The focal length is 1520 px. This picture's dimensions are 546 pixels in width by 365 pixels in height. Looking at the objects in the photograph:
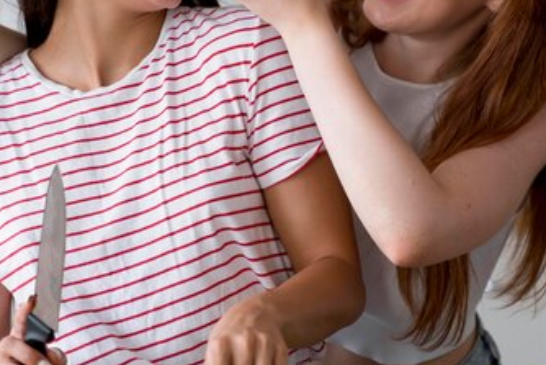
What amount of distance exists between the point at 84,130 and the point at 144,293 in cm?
24

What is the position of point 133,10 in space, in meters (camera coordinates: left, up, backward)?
(0.19, 0.23, -2.05)

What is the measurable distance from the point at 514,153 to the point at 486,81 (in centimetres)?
13

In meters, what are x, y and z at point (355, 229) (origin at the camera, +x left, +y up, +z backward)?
(-0.12, -0.07, -2.20)

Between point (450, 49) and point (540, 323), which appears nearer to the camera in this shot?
point (450, 49)

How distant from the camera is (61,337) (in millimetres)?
1941

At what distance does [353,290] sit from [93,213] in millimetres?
347

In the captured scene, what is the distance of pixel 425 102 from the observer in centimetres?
215

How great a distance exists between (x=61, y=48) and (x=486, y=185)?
622mm

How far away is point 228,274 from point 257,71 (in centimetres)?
27

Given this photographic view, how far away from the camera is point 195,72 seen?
201 centimetres

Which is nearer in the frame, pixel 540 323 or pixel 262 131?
pixel 262 131

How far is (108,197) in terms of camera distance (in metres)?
1.95

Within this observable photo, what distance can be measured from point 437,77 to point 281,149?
0.33 m

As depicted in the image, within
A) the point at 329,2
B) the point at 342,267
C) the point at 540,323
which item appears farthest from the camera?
the point at 540,323

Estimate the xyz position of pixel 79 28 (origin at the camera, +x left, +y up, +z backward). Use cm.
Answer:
(27, 21, -208)

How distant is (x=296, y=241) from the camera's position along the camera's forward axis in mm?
1961

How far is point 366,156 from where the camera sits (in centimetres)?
179

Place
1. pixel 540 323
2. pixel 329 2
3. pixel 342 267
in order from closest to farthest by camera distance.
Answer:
pixel 342 267, pixel 329 2, pixel 540 323

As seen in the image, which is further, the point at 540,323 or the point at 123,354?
the point at 540,323

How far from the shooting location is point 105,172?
1.97 metres

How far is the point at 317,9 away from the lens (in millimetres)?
1795

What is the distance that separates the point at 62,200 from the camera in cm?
170
